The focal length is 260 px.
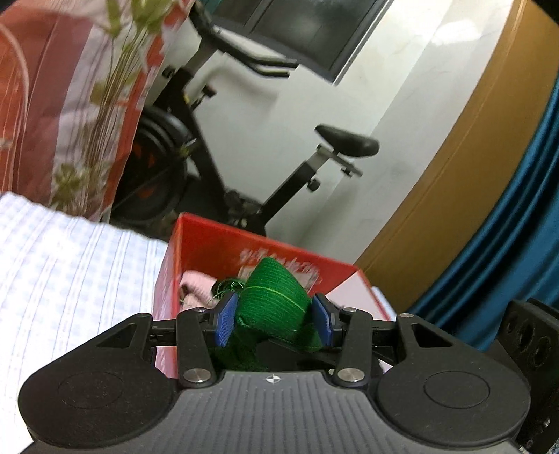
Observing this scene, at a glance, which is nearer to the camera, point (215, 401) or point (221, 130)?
point (215, 401)

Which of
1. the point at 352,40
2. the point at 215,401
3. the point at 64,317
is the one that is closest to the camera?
the point at 215,401

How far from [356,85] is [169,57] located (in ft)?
2.712

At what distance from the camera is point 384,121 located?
1055 millimetres

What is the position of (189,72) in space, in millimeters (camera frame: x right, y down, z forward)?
(-292, -568, 744)

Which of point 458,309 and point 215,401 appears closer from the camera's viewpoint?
point 215,401

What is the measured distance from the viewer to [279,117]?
1.095 meters

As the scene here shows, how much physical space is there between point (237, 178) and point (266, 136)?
244mm

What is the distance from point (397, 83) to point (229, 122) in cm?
82.7

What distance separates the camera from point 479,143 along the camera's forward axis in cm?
55.5

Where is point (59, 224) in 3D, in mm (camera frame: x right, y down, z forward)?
(-340, -19, 313)

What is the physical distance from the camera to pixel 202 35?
0.549 metres

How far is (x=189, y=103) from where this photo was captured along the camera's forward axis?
0.808 metres

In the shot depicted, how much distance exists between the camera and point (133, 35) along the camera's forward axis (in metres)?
0.410

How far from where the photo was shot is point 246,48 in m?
0.941

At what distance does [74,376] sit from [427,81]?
4.132 feet

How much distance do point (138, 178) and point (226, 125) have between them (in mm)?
460

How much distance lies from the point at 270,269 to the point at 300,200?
46.50 inches

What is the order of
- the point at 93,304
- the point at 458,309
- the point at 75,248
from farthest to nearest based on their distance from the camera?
the point at 458,309 → the point at 75,248 → the point at 93,304

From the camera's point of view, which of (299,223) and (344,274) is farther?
(299,223)

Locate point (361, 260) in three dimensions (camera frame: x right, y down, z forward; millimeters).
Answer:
(284, 79, 813)

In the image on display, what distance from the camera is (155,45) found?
1.741ft

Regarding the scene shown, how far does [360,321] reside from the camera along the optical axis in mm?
93
